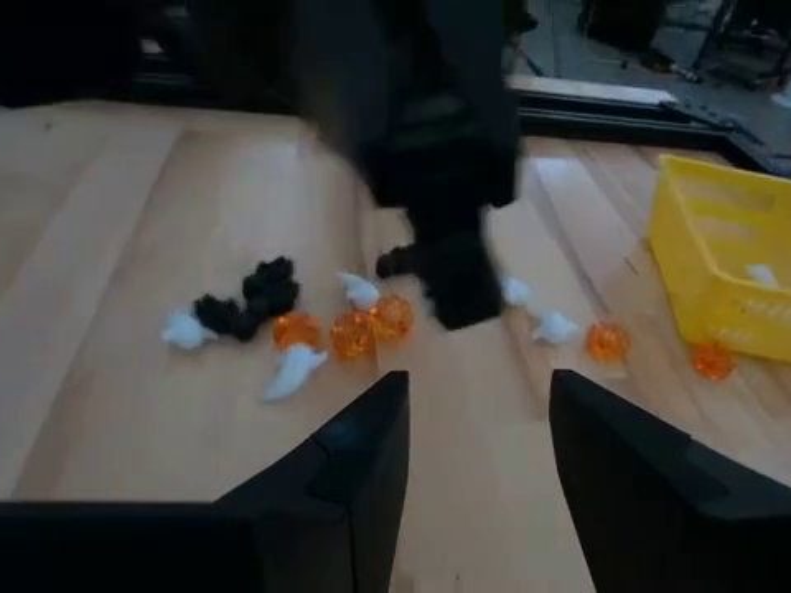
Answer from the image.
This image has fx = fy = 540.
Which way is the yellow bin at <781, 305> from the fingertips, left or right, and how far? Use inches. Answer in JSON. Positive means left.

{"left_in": -6.9}

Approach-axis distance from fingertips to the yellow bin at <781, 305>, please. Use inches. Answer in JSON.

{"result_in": 6.4}

